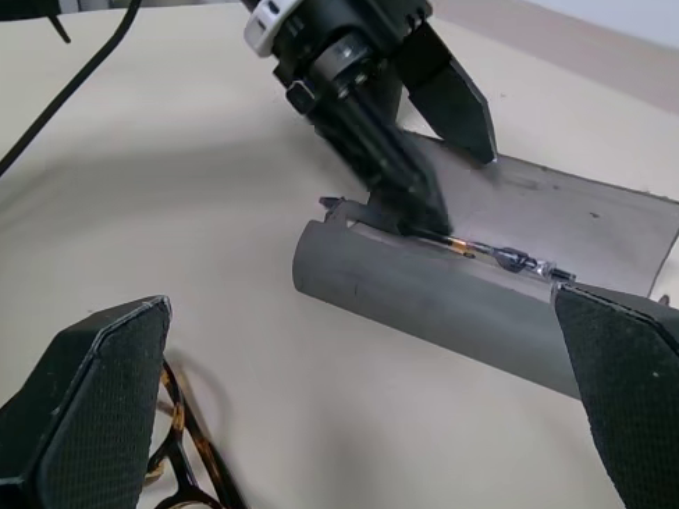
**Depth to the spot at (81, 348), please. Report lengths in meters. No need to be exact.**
Somewhere near 0.07 meters.

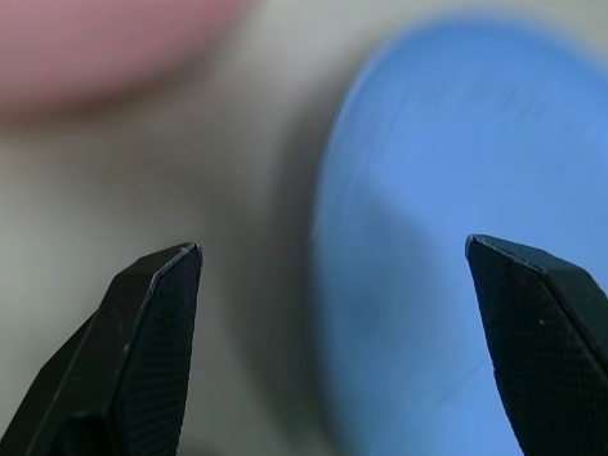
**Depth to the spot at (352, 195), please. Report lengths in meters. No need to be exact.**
Somewhere near 0.14 meters.

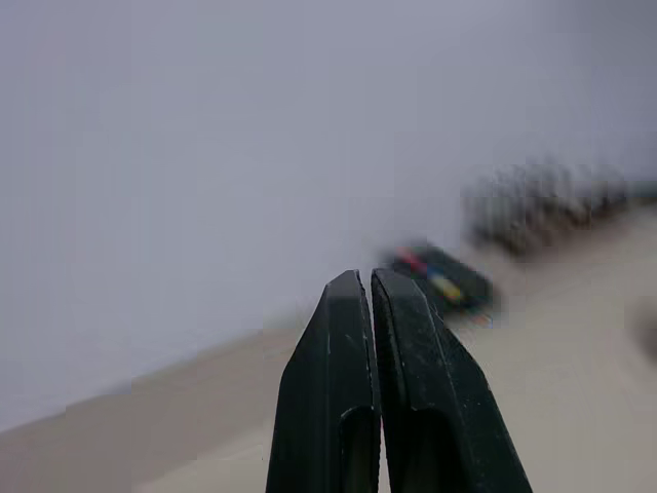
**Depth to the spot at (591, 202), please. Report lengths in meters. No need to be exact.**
Somewhere near 0.83 meters.

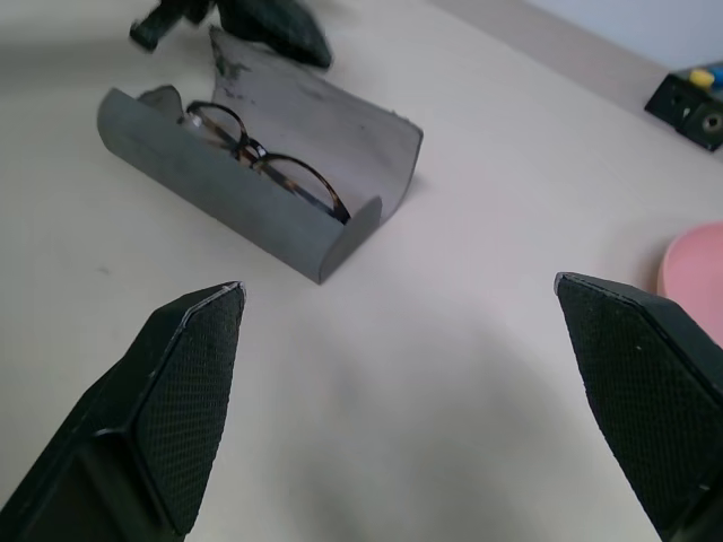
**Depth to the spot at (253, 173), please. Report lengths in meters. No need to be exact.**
Somewhere near 0.23 meters.

